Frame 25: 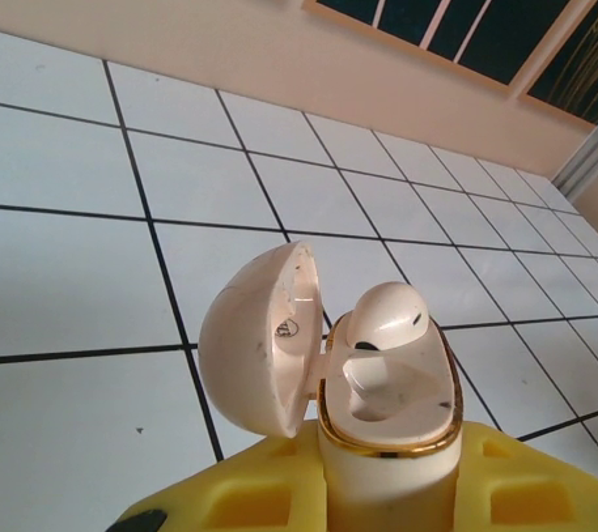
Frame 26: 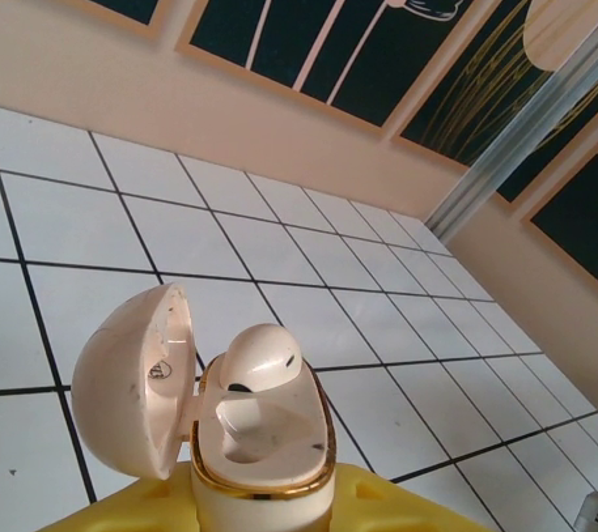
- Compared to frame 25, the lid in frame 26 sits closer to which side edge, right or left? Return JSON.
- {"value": "left"}
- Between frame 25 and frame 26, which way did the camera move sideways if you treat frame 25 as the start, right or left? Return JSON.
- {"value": "right"}
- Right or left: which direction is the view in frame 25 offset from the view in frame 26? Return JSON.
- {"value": "left"}
